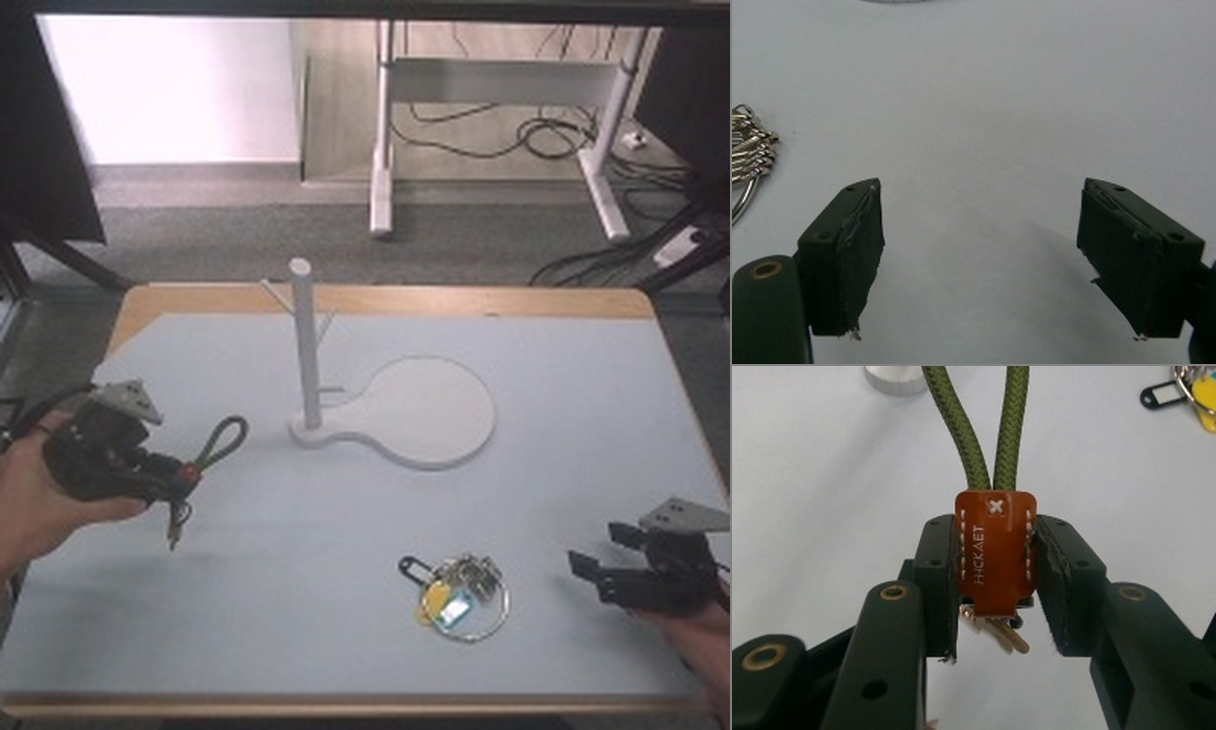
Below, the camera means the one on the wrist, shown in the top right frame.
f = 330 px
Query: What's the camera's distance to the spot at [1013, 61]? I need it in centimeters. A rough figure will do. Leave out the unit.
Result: 18
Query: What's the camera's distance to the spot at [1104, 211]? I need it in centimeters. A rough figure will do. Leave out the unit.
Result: 9
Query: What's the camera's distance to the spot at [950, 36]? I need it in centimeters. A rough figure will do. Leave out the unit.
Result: 19
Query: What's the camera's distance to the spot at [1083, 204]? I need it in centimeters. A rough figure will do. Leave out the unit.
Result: 10
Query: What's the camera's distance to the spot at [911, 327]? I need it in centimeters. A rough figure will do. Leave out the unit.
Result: 11
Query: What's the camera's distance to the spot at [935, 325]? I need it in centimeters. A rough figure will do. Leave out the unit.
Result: 11
